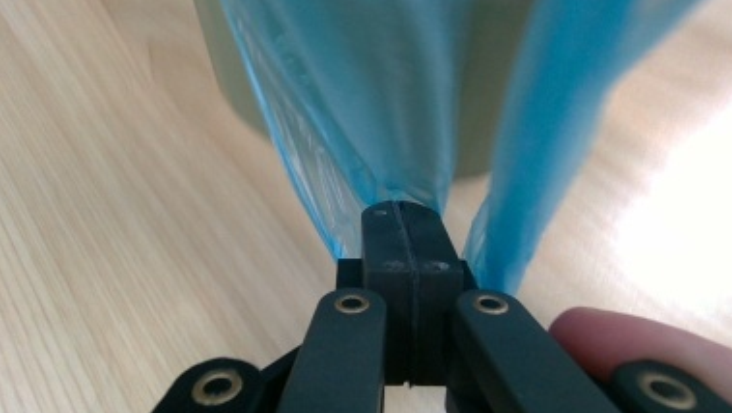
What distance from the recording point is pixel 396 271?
0.267 feet

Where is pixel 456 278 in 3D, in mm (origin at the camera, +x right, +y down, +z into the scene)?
(18, 14, 82)

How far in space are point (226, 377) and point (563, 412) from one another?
45mm

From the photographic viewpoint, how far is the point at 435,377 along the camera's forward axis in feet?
0.279

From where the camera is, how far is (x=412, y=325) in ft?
0.273

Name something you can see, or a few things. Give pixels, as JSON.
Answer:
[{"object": "bag", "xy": [340, 105]}]

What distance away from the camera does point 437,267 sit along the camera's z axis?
8.3 centimetres

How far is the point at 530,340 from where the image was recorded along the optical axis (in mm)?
64

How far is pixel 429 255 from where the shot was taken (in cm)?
8.8

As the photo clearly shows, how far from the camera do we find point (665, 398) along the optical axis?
0.186 feet

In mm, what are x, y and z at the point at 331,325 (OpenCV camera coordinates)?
(-6, 19, 68)

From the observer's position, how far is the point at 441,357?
0.085 metres
